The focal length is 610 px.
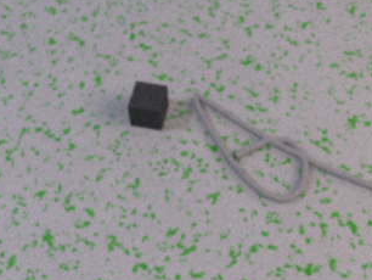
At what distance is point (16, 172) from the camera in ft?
1.428

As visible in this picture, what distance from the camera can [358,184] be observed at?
0.424 meters

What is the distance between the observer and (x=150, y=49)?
497 millimetres

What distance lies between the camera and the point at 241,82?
47.7cm

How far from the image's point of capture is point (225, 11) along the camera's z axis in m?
0.520
